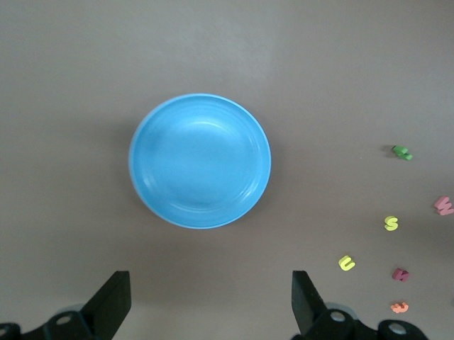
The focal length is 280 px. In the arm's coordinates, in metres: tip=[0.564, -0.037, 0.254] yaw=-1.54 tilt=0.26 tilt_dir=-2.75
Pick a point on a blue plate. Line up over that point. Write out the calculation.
Blue plate: pixel (201, 155)
Spot straight below the gripper: (205, 160)
Error right in the picture ≈ -0.007 m
Error up in the picture ≈ 0.007 m
Picture right, in the arm's axes = (cos(yaw), sin(yaw)) = (cos(-1.54), sin(-1.54)) = (0.031, -1.000)
Picture up, in the arm's axes = (-sin(yaw), cos(yaw)) = (1.000, 0.031)
Move = error right × picture right + error up × picture up = -0.007 × (0.031, -1.000) + 0.007 × (1.000, 0.031) = (0.007, 0.007) m
New position = tip + move = (0.564, -0.037) + (0.007, 0.007) = (0.571, -0.030) m
Distance to move = √(0.007² + 0.007²) = 0.010 m
Lined up before the move (within 0.02 m)? 0.010 < 0.02, so yes
